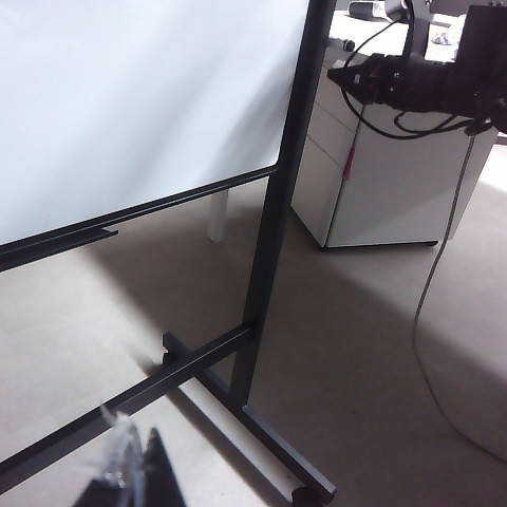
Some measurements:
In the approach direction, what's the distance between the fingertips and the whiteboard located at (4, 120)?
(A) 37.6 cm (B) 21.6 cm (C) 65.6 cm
A
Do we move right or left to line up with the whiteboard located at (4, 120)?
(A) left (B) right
A
